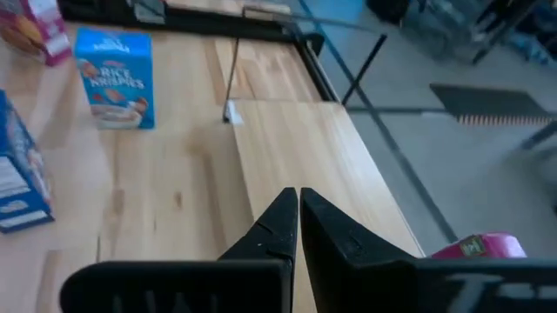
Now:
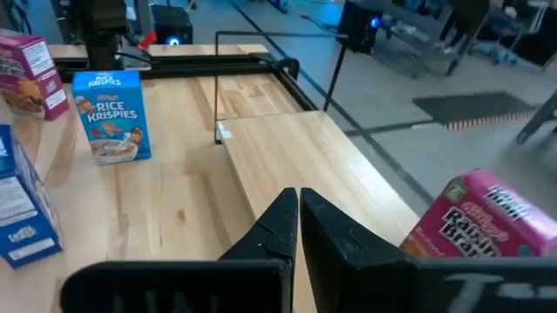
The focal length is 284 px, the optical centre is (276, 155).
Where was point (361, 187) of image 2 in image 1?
[365, 200]
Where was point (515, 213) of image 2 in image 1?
hidden
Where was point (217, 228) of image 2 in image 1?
[213, 218]
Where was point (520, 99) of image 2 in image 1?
[538, 103]
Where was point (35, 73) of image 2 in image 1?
[35, 12]
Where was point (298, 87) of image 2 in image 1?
[318, 68]
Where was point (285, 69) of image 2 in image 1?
[309, 42]
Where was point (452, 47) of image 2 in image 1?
[486, 33]
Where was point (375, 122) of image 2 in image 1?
[386, 102]
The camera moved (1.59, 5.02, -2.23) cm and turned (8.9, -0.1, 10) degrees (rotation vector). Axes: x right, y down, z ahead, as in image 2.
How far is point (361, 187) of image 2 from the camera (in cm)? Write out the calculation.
Same point in image 1: (365, 200)
Lens distortion: small
Without the rotation = (365, 200) rotated by (-8.9, 0.1, -10) degrees = (379, 229)
Shift in y = 229 - 187 = 42 px
Pixels from centre = 229 - 155 = 74 px
Depth = (focal length * move down - pixels from centre * move ahead) / shift = (284 * 5.02 - 74 * (-2.23)) / 42 = (1425.68 - (-165.02)) / 42 = 1590.7 / 42 = 37.9 cm
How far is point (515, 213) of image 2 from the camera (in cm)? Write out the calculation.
Same point in image 1: hidden, so can't triangulate
Depth ~ 19.8 cm
